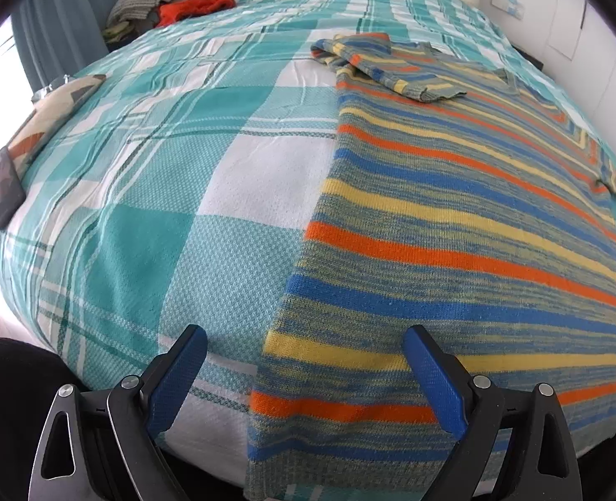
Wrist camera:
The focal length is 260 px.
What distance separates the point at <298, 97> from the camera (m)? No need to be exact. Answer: 0.20 metres
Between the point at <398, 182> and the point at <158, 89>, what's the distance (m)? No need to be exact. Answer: 0.32 metres
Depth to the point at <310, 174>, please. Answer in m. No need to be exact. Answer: 0.15 metres
